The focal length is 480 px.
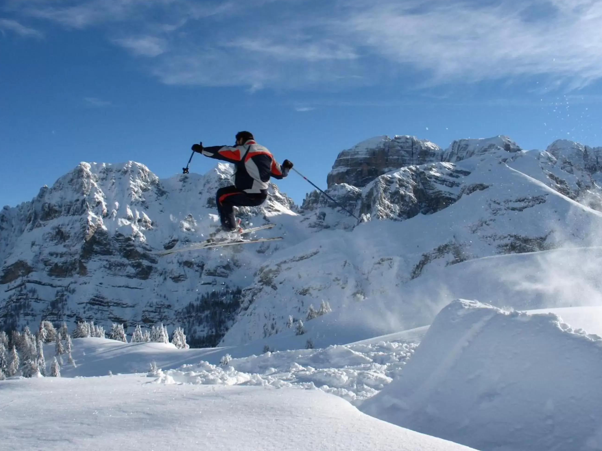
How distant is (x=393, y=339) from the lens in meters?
24.5

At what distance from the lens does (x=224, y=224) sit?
13.6 metres

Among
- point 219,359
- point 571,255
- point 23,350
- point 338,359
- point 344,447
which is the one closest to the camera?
point 344,447

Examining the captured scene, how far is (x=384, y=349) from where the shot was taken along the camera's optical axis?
18596mm

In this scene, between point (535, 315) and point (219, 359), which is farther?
point (219, 359)

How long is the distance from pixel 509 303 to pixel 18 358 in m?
59.4

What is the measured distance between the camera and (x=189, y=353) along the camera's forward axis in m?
53.8

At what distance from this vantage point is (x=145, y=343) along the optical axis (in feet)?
215

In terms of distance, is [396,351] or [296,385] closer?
[296,385]

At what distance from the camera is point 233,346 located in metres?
53.8

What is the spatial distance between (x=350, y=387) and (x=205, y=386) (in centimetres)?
380

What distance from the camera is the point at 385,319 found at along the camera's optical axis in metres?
48.6

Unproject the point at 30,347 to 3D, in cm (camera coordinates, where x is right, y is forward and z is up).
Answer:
(-3796, 6735, -1722)

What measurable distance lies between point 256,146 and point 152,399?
595 cm

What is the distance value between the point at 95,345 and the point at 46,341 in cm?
1330

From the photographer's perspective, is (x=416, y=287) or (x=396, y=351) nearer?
(x=396, y=351)

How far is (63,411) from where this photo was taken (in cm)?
733

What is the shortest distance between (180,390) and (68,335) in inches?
2888

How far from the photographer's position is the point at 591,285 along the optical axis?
4645 cm

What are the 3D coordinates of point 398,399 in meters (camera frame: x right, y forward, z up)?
(1.96, 9.72, -3.51)

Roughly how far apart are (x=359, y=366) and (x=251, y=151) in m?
7.57

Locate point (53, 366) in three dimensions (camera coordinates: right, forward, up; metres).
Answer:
(-27.53, 53.45, -15.70)

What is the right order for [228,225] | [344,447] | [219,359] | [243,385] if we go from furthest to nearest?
[219,359], [228,225], [243,385], [344,447]
